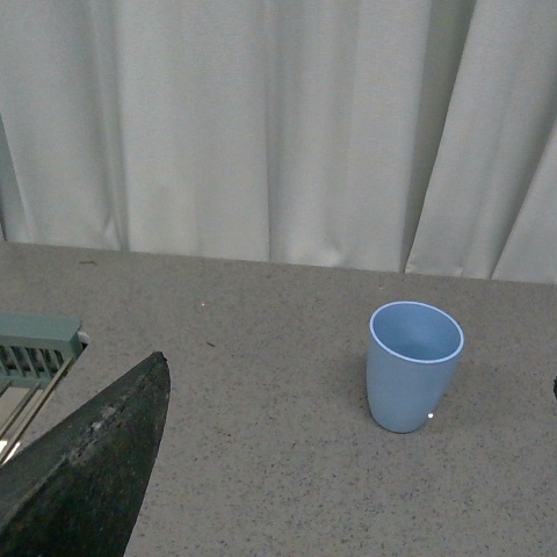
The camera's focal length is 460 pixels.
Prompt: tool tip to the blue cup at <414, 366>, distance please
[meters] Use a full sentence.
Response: The blue cup at <414, 366> is located 0.267 metres from the end effector's fingertips.

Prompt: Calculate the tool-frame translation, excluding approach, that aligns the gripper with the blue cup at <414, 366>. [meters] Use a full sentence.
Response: In the gripper frame, pointing the fingers straight at the blue cup at <414, 366> calls for a shift of 0.066 metres to the right and 0.165 metres down.

